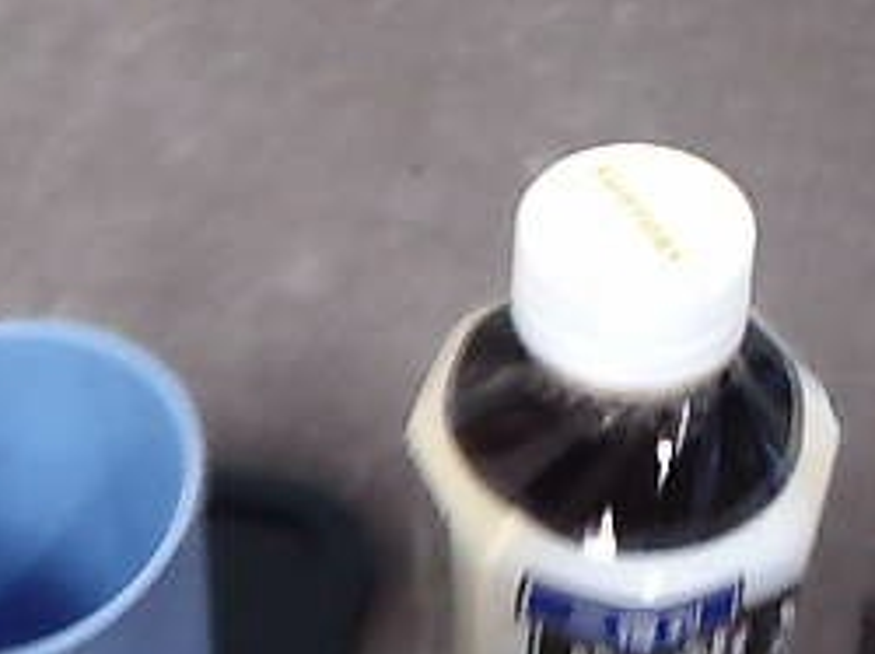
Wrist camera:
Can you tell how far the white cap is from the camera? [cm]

19.7 cm

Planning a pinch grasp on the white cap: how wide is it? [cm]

3.0 cm

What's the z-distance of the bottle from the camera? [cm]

20.7 cm

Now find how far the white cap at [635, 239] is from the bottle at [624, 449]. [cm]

2.9 cm

